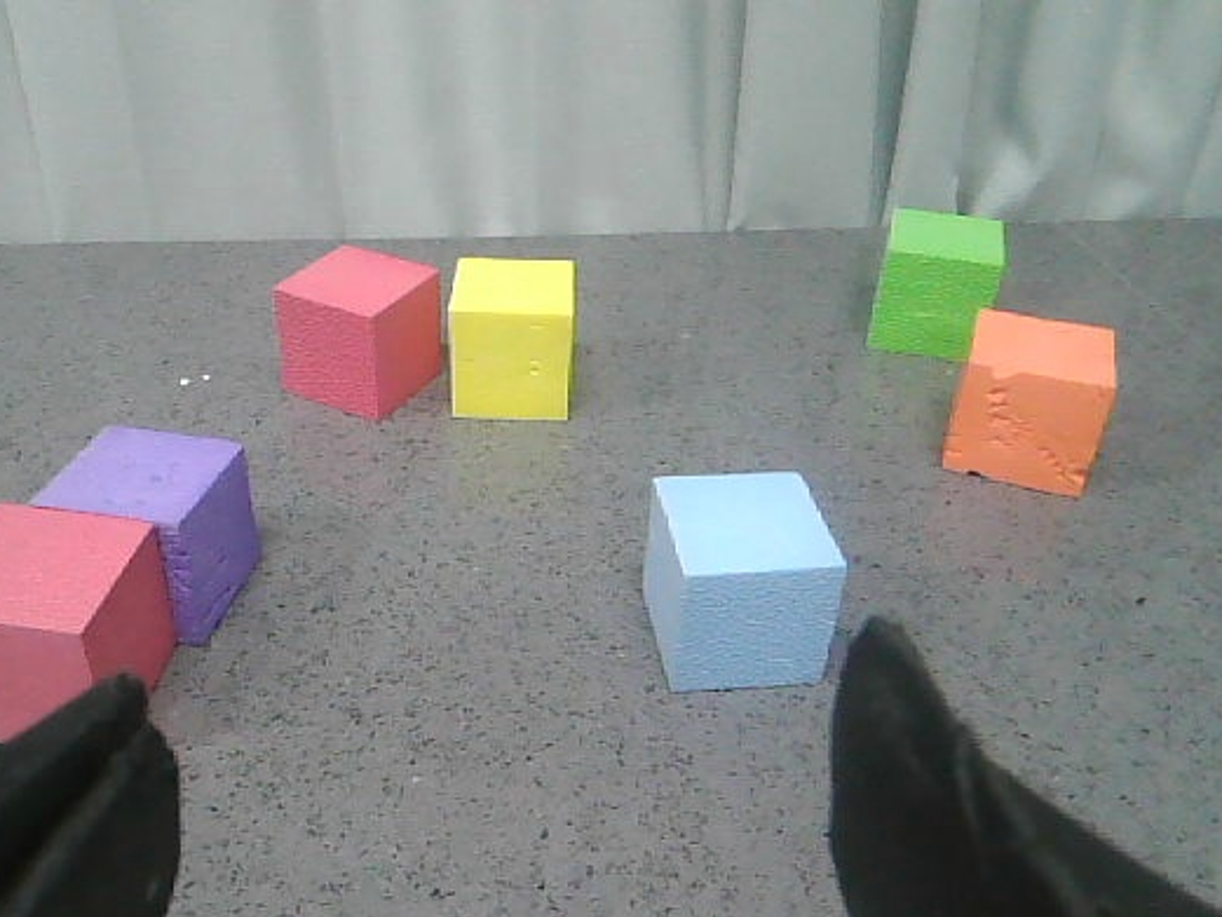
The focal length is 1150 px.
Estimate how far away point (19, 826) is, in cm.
8.2
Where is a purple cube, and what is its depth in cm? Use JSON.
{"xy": [160, 519], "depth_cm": 42.0}
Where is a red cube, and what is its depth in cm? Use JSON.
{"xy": [45, 615], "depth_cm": 37.6}
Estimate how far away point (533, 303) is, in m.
0.560
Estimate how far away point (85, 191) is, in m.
0.738
